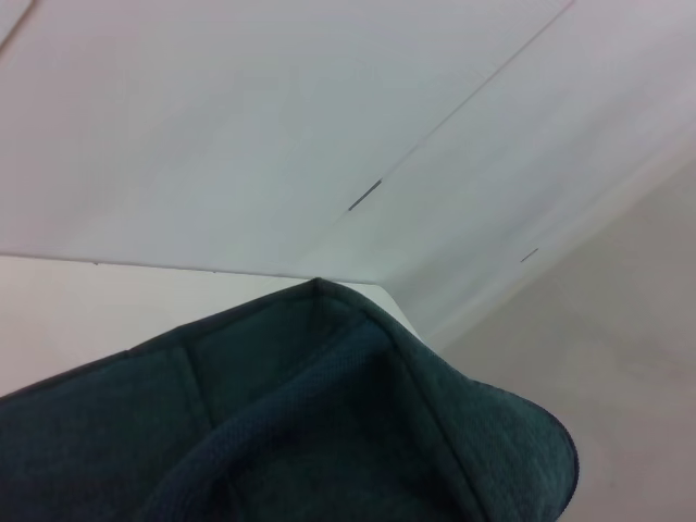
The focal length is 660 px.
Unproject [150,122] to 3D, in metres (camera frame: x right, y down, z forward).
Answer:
(-0.110, -0.082, 0.386)

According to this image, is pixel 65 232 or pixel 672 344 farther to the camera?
pixel 672 344

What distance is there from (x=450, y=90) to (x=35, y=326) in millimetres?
366

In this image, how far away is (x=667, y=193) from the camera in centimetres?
154.9

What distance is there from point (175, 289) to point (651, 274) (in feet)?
4.417

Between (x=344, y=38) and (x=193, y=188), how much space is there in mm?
146

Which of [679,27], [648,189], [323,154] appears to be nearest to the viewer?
[323,154]

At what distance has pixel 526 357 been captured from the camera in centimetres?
169.4

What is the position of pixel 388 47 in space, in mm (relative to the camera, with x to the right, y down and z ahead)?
(33, -149, 455)

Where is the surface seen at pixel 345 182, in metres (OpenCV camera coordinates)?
(0.004, -0.073, 0.588)

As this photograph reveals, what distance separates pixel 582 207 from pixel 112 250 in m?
0.969

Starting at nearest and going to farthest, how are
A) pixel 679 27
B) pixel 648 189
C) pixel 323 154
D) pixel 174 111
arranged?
pixel 174 111, pixel 323 154, pixel 679 27, pixel 648 189

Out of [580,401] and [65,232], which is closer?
[65,232]

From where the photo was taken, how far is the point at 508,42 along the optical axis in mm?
543

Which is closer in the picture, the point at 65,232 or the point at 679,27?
the point at 65,232

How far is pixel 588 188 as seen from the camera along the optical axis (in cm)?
113.7

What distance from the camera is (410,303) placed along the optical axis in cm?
111.4

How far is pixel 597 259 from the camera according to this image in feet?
5.302

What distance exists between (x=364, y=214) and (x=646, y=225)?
1.131 meters

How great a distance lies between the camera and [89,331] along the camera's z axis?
42.7 cm

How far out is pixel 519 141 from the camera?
0.746 m

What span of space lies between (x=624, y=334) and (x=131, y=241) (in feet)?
4.601

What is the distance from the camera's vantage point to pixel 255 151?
470mm
